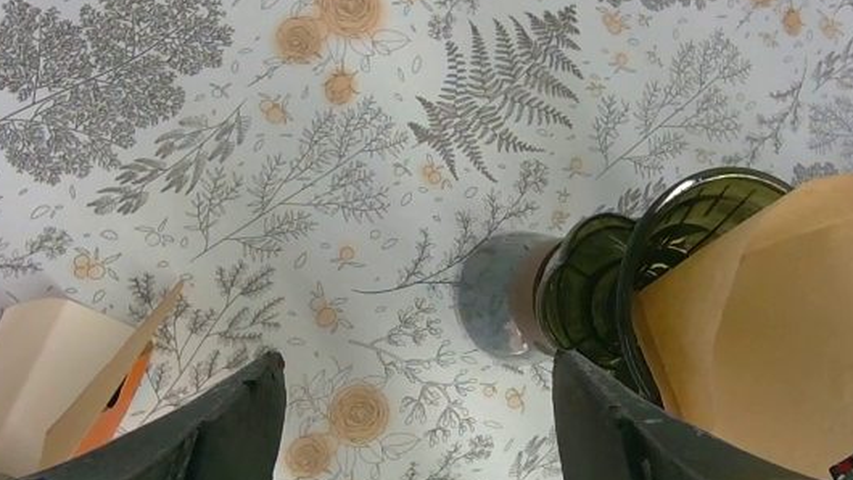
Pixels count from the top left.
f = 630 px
Q1. Should the hand be moved left or right to match up with the tan paper coffee filter @ (778, 339)? Use a full sentence.
A1. To center on the tan paper coffee filter @ (778, 339), the arm must translate right.

Q2. Would moving the gripper 0.7 inches in its pointing direction leave it still before the tan paper coffee filter @ (778, 339)? Yes or no?
A2. yes

